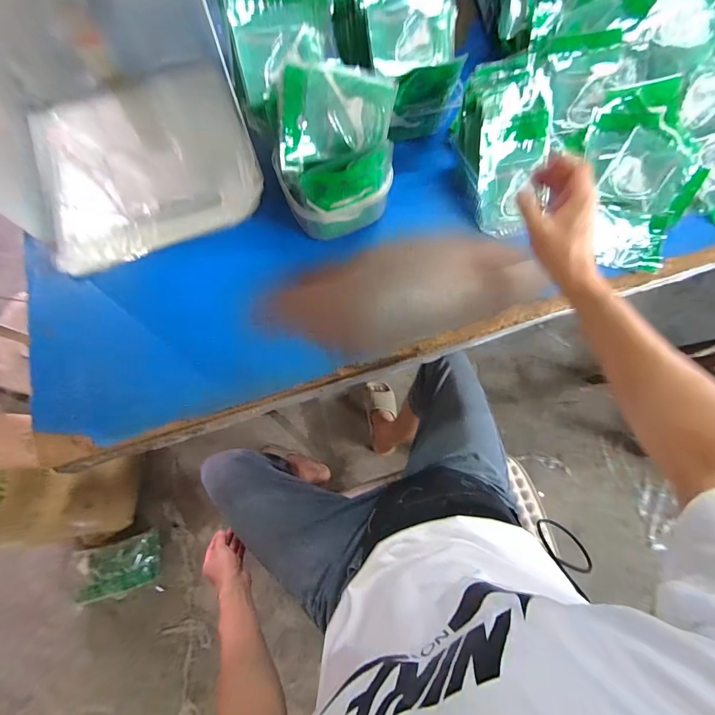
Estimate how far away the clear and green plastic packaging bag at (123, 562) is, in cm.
109.4
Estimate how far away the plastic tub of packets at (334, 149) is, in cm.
46.1
